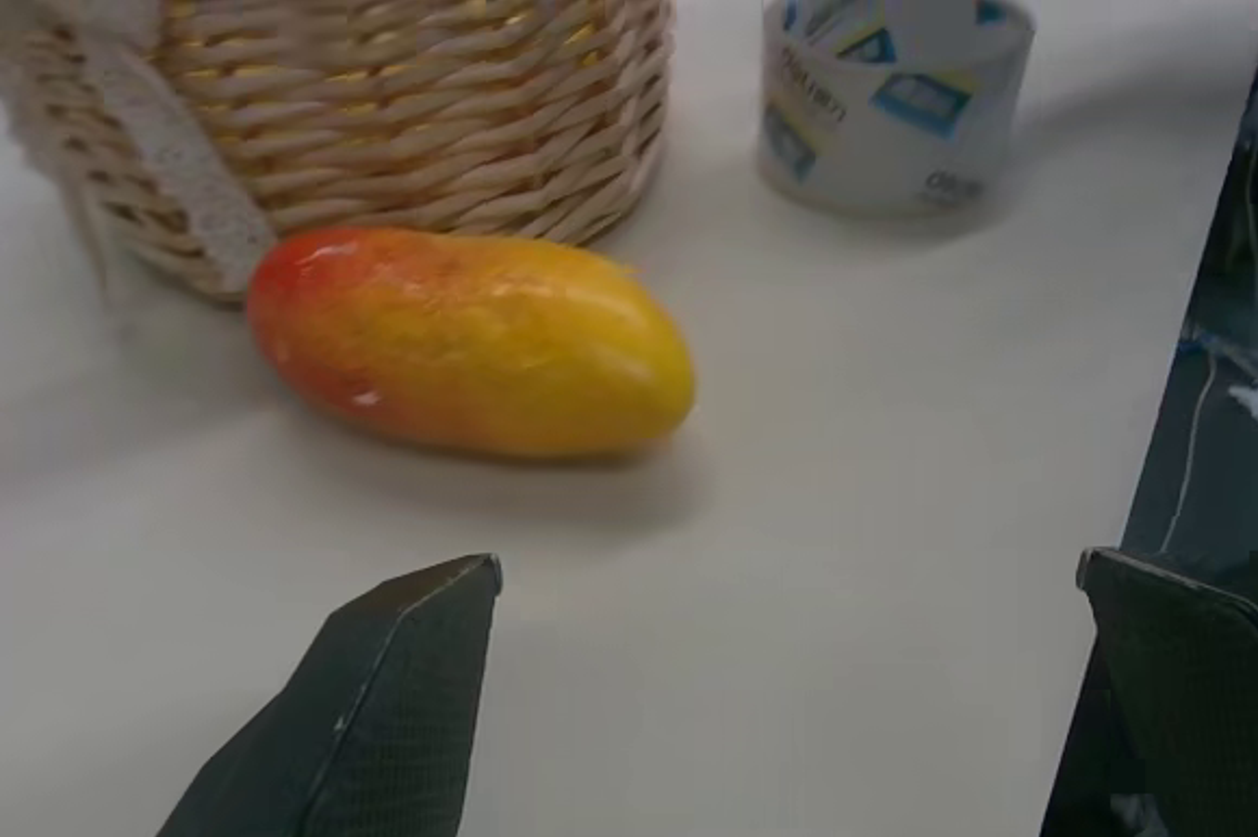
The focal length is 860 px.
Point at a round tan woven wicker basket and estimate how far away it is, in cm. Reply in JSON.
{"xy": [393, 116], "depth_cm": 20.5}
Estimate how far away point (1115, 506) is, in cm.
20.8
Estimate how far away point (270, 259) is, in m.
0.207
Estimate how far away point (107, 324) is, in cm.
25.8
